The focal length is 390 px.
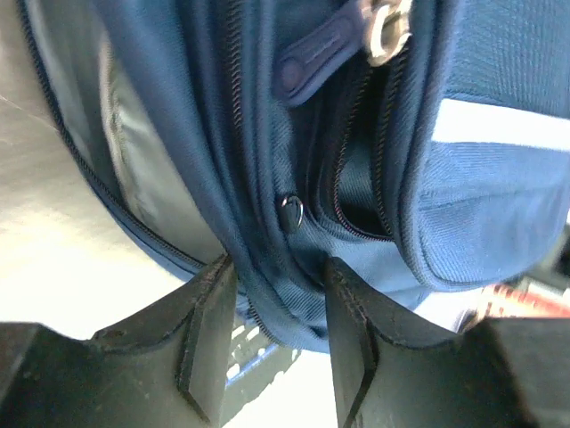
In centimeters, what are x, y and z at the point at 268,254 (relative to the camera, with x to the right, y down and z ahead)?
(-0.5, 1.3, 12.2)

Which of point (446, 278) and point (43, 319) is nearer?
point (446, 278)

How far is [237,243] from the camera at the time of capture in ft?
0.39

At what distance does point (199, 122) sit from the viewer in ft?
0.34

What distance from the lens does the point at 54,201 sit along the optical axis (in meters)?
0.17

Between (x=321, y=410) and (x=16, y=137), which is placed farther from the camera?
(x=321, y=410)

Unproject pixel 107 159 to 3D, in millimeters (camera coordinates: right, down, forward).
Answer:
(-75, -23, 162)

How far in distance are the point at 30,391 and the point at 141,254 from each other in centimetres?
18.5

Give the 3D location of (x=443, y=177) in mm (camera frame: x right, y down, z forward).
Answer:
(44, -10, 105)

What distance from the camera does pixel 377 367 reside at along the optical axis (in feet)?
0.20

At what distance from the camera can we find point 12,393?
0.105 feet

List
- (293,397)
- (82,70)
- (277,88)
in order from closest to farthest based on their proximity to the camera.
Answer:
(277,88) < (82,70) < (293,397)

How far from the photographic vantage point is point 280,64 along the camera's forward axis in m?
0.10

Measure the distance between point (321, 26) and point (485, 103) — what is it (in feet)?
0.16

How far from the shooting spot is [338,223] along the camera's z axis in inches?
4.73

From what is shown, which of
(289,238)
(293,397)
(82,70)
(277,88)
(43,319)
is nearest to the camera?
(277,88)

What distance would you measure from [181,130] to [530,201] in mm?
132

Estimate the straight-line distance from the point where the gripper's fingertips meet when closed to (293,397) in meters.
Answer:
0.29

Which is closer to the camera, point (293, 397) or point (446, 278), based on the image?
point (446, 278)

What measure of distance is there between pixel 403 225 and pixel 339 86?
0.04m

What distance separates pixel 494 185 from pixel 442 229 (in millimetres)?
28

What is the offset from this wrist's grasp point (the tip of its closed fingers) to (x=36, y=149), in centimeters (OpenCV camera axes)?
(-10.1, -4.6, 0.9)

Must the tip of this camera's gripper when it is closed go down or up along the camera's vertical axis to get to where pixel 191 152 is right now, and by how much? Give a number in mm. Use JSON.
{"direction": "up", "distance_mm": 35}

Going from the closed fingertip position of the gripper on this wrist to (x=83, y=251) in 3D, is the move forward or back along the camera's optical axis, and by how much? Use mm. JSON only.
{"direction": "forward", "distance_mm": 38}

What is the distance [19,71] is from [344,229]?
13.6 centimetres

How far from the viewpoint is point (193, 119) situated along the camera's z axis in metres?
0.10

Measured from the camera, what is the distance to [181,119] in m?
0.10
